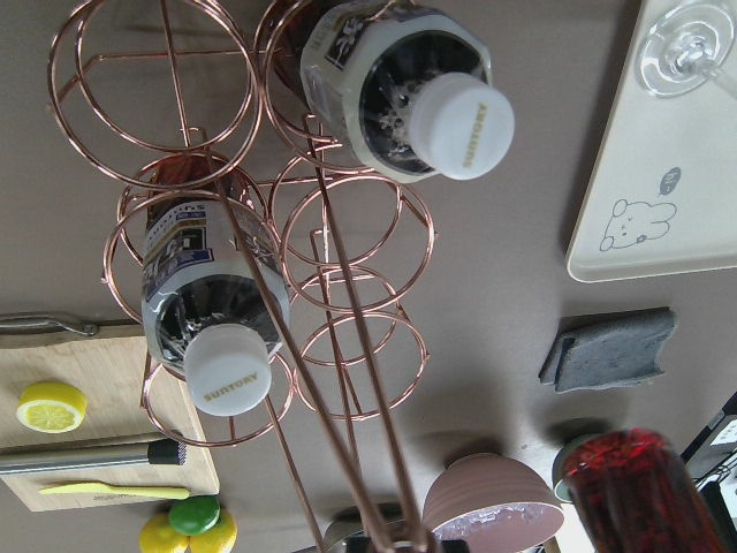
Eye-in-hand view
sensor-to-point at column 656, row 115 distance	409 mm.
straight-line distance the point at column 445, row 436 to the point at column 143, row 532	430 mm.
direct distance the point at column 656, row 115–the point at column 605, row 227	109 mm.
the point at column 143, row 532 depth value	726 mm.
farther of the point at column 347, row 368 and the point at column 602, row 65	The point at column 347, row 368.
camera-nearest of the point at column 605, row 227 and the point at column 445, row 436	The point at column 605, row 227.
depth at the point at column 99, row 119	359 mm.
